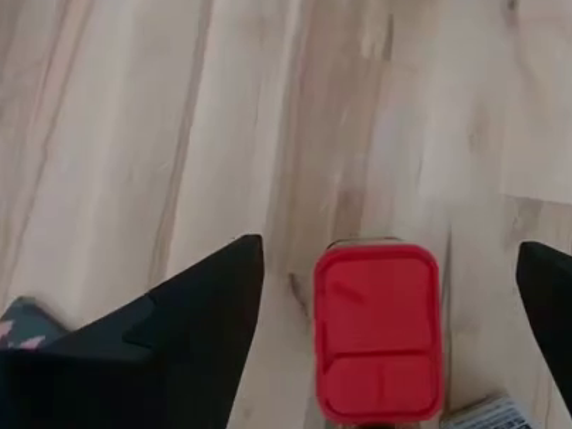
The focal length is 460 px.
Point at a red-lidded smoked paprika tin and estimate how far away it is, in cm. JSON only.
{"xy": [378, 330], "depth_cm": 17.1}
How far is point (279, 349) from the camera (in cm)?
24.9
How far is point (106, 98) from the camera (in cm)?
25.9
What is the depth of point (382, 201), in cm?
25.6
